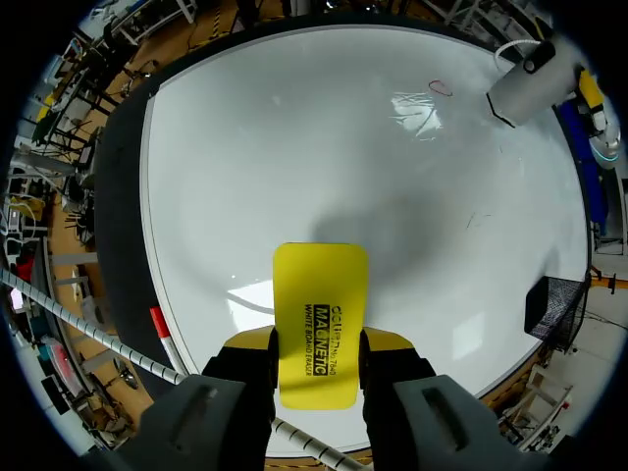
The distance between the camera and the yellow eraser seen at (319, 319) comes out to 3.7 in.
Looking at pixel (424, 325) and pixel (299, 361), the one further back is pixel (424, 325).
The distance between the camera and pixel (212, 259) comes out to 6.9 in.
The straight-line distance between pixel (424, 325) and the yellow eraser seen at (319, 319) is 5.4 in.
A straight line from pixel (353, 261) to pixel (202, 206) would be 6.2 in long.
